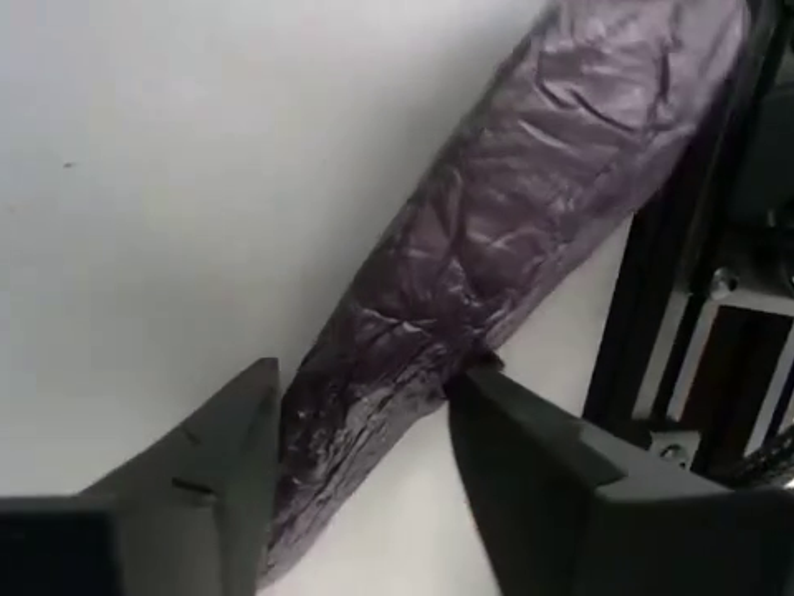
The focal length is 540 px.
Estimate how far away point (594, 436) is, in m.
0.071
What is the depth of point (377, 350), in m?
0.088
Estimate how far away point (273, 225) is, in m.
0.102
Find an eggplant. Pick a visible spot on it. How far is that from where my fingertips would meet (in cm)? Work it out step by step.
Where the fingertips would meet: at (377, 384), depth ~ 10.9 cm
Eggplant: at (493, 249), depth ~ 8.3 cm
Forward = object depth - fingertip depth = 8.3 - 10.9 = -2.6 cm
Right of the fingertips ~ 1.5 cm
Down from the fingertips ~ -2.5 cm
Distance = sqrt(forward**2 + right**2 + down**2) = sqrt((-2.6)**2 + 1.5**2 + (-2.5)**2) = 3.9 cm
